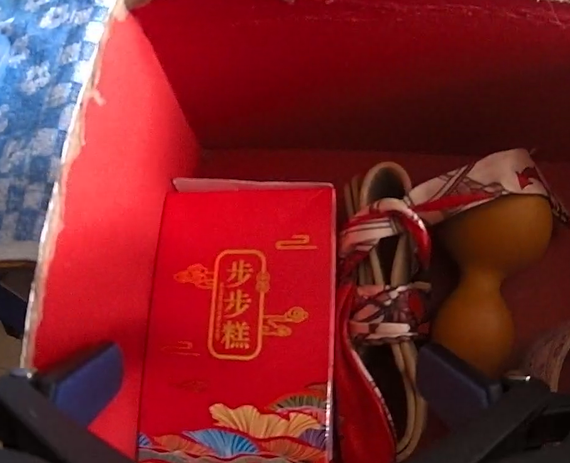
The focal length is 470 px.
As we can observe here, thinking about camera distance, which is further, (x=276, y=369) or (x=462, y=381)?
(x=276, y=369)

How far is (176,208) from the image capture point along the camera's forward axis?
0.708ft

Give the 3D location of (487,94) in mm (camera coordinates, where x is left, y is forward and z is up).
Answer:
(-97, 203, 66)

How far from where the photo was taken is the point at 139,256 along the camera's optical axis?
0.189 metres

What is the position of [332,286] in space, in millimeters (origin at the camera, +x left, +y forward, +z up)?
(-20, 194, -23)

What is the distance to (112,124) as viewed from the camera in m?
0.159

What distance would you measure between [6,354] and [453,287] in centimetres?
118.3

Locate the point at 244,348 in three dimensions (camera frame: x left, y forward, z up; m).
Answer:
(0.017, 0.189, -0.049)

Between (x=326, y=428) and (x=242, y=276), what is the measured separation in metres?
0.073

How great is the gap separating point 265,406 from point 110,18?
16.2cm

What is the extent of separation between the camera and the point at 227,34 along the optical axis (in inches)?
7.11

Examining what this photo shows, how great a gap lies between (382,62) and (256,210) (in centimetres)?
8.7

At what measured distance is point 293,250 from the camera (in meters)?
0.201

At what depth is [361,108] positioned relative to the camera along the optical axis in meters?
0.227

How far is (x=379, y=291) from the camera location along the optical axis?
0.190m

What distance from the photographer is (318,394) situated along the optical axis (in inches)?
7.07

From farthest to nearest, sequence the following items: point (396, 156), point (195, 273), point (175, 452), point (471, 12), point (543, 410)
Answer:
point (396, 156)
point (195, 273)
point (175, 452)
point (471, 12)
point (543, 410)

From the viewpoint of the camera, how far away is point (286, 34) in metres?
0.179

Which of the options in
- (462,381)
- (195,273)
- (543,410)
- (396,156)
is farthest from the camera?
(396,156)

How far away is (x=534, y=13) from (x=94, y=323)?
20.0 cm

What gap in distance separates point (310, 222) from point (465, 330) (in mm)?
84

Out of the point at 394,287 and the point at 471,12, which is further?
the point at 394,287

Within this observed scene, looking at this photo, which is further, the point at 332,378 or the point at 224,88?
the point at 224,88
